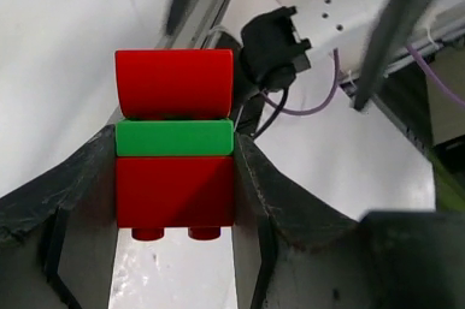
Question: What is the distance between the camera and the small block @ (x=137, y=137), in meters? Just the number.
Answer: 0.128

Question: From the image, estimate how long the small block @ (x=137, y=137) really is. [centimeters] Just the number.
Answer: 3.2

